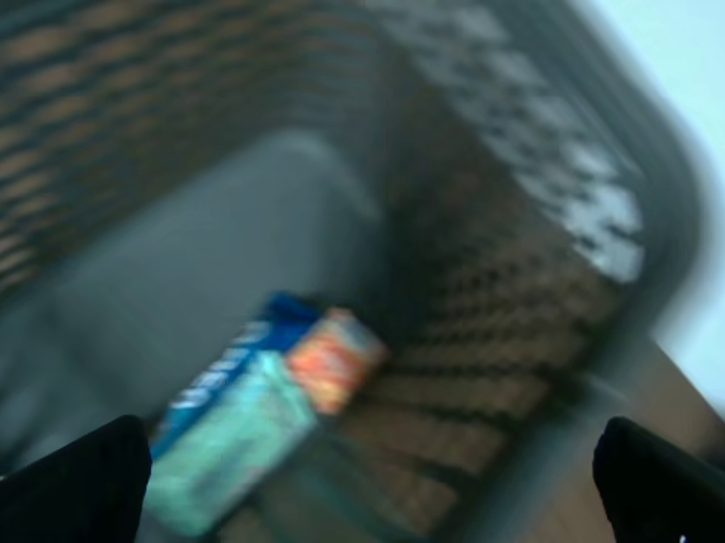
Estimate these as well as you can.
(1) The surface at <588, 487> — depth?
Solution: Close to 19.9 in.
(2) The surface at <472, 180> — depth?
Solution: Close to 14.7 in.
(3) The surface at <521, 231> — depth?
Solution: Close to 14.2 in.
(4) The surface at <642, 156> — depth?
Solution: Close to 10.6 in.
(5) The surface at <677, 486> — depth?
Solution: Close to 2.8 in.
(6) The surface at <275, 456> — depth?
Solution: Close to 14.6 in.
